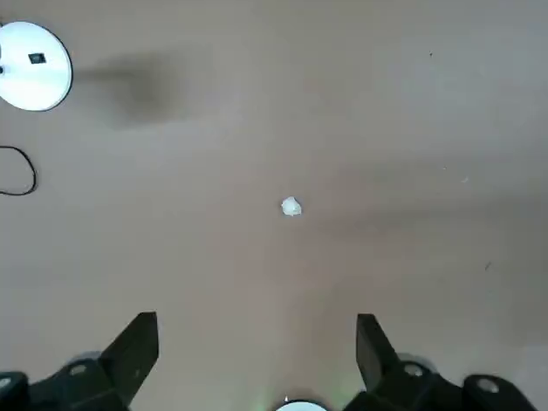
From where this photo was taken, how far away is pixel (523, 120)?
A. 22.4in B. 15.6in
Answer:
A.
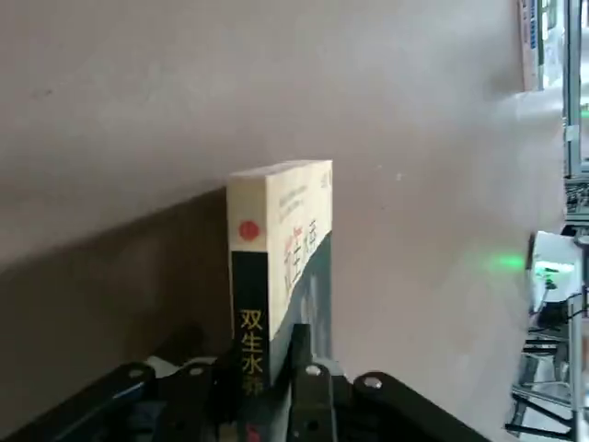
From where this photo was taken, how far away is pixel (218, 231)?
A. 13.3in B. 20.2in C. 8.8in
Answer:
C.
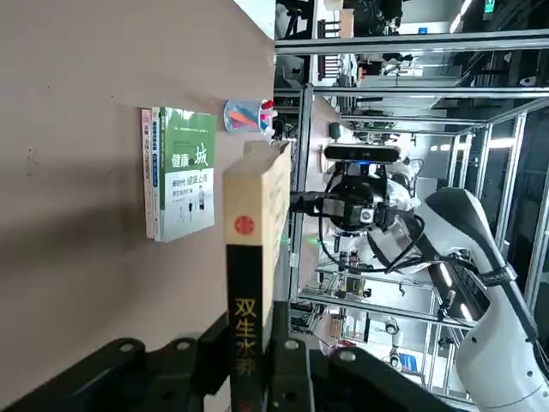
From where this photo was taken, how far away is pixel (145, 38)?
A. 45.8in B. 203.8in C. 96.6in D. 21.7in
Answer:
D.
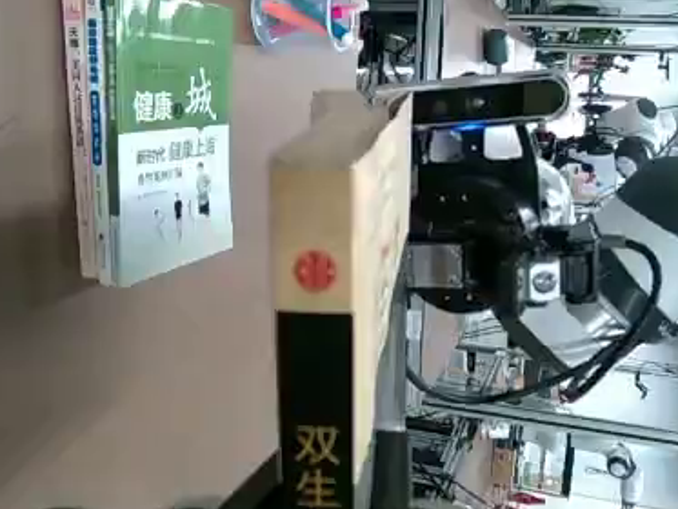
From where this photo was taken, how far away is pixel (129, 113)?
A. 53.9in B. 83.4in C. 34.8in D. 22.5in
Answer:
D.
